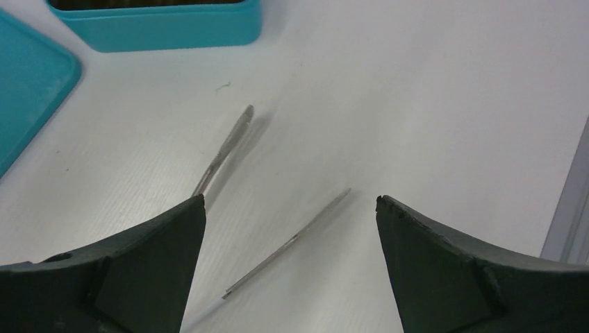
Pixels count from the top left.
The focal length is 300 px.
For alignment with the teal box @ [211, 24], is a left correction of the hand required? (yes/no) Yes
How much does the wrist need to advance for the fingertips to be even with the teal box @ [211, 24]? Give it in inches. It's 7.7 inches.
